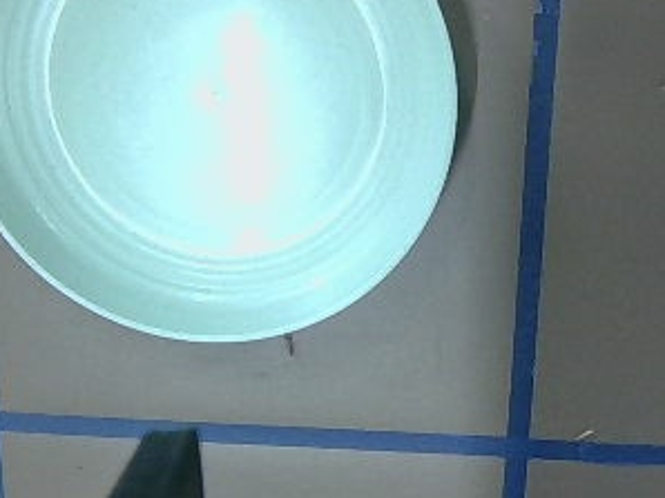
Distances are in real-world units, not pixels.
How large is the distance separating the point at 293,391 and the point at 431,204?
0.115 metres

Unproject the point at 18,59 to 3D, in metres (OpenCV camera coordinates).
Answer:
(-0.123, -0.075, 0.425)

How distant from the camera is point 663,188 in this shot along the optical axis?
417 mm

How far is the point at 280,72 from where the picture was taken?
419mm

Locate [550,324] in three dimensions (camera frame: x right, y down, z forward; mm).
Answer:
(93, 33, 443)

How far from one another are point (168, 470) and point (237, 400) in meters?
0.343

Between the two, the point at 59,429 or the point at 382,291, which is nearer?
the point at 382,291

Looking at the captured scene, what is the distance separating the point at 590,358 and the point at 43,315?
0.239 metres

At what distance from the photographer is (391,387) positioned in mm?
462

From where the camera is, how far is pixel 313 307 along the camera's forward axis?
0.430 m

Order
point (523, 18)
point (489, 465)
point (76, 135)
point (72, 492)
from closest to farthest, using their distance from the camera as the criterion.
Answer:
1. point (523, 18)
2. point (76, 135)
3. point (489, 465)
4. point (72, 492)

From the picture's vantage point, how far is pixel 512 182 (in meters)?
0.425

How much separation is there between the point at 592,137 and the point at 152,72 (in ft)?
0.587

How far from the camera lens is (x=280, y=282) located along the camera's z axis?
17.24 inches

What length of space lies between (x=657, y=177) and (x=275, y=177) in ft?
0.513

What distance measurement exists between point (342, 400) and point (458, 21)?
0.174 meters

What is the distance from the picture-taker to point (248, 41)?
1.366ft

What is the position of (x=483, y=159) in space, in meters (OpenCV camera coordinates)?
(0.062, -0.037, 0.424)

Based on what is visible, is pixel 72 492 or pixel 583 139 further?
pixel 72 492

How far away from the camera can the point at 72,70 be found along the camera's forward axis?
428 millimetres

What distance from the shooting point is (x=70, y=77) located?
42.9cm

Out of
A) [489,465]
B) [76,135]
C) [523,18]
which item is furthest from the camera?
[489,465]

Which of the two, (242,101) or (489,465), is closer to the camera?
(242,101)
